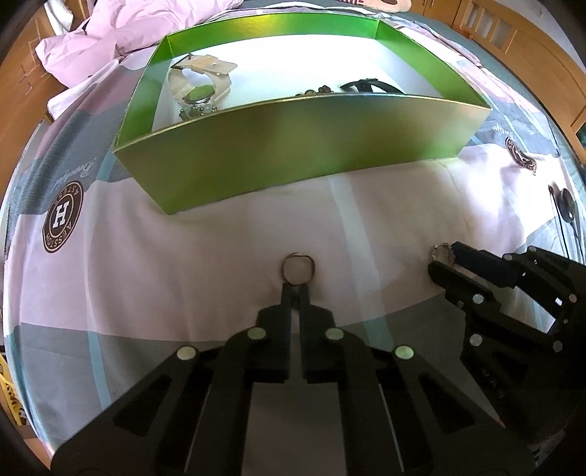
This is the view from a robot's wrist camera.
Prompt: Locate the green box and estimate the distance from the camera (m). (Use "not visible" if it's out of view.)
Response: (293, 146), 0.121 metres

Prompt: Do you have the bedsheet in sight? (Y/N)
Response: Y

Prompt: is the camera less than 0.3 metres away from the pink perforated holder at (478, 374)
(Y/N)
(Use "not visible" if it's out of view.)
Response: not visible

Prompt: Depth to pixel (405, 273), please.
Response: Approx. 0.136 metres

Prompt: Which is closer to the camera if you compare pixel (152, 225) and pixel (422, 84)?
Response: Pixel (152, 225)

